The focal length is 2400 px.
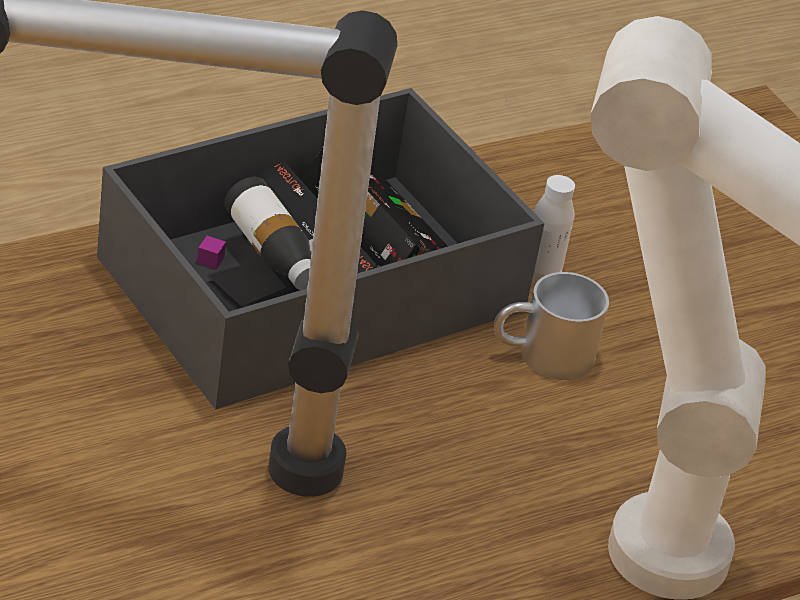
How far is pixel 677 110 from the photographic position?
194.5 cm

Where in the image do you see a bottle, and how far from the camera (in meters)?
(554,225), 2.557 meters

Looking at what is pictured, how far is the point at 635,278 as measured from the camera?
2.642 metres

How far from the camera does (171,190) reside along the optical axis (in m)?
2.536

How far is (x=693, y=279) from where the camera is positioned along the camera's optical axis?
206.7cm

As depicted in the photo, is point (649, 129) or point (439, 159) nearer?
point (649, 129)

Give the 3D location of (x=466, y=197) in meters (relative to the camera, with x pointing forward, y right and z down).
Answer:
(2.601, 0.072, -0.111)

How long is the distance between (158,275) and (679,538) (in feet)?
1.933

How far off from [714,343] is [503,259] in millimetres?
431

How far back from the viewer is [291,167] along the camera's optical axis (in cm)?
261.6

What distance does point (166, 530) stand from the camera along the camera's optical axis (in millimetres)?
2254

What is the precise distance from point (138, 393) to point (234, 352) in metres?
0.115

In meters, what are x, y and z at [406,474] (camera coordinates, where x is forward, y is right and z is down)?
(2.355, 0.006, 0.171)

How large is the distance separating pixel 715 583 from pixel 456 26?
7.131ft

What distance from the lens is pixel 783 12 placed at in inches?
176.67

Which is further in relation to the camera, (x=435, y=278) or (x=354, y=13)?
(x=435, y=278)

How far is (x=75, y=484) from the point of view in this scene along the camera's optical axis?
2285mm

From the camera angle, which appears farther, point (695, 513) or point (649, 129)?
point (695, 513)
